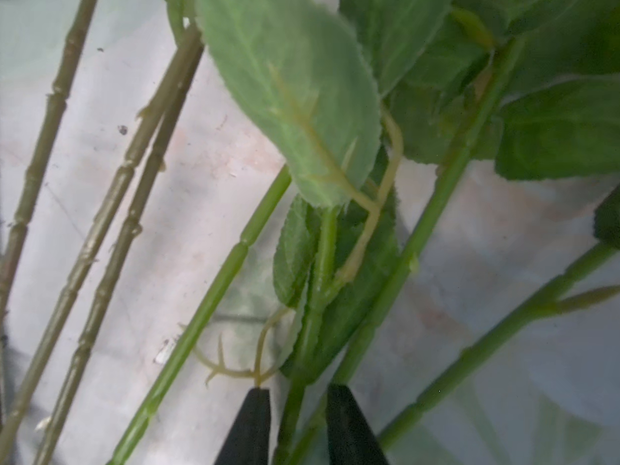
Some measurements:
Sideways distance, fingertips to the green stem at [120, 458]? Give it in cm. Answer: Left: 5.2 cm
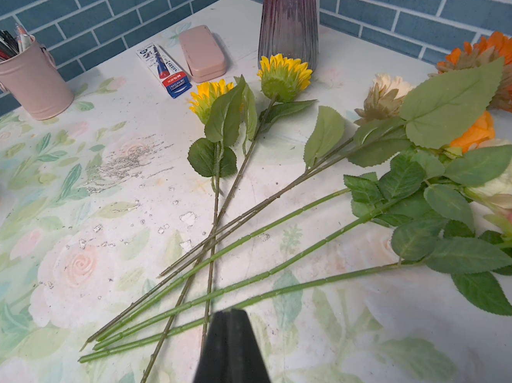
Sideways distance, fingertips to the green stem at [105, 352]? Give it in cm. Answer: Left: 12.1 cm
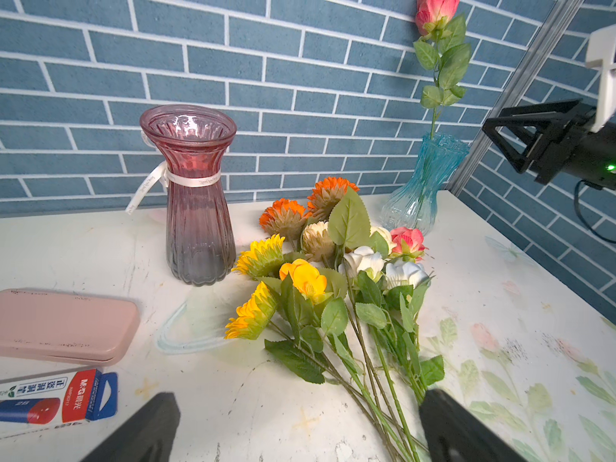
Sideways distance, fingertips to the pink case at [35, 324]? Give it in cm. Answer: Left: 29.6 cm
